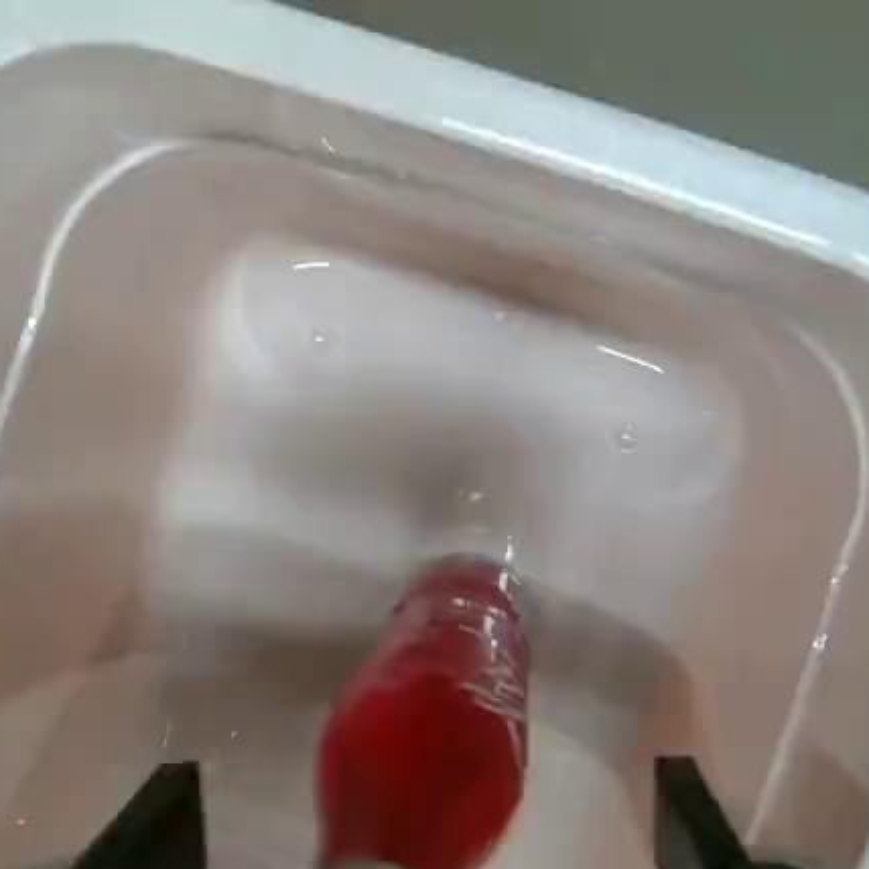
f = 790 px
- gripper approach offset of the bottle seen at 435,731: 0.7 inches
